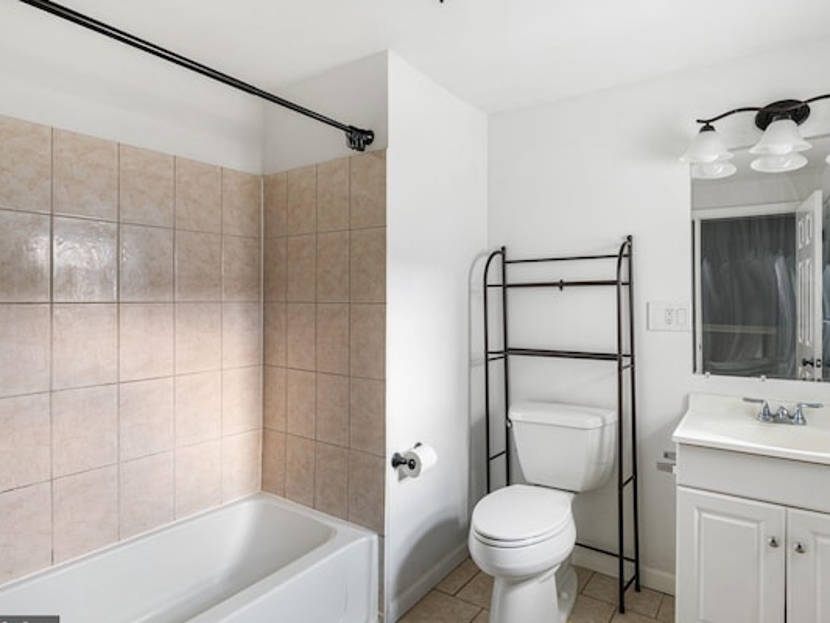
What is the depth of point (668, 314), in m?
2.17
